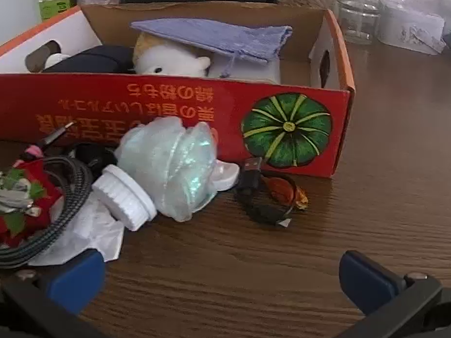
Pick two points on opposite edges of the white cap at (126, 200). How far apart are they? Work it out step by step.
Real span ≈ 3.7 cm
Endpoints: (101, 175), (147, 221)
Span in the image = √((147 − 101)² + (221 − 175)²) = 65 px
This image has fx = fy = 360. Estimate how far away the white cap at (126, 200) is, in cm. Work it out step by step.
Depth = focal length × real span ÷ span in the image = 360 × 3.7 ÷ 65 = 20.5 cm
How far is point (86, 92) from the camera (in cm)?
24.4
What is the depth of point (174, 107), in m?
0.24
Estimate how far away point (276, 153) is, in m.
0.25
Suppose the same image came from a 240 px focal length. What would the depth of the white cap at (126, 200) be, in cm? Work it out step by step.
Depth = focal length × real span ÷ span in the image = 240 × 3.7 ÷ 65 = 13.7 cm
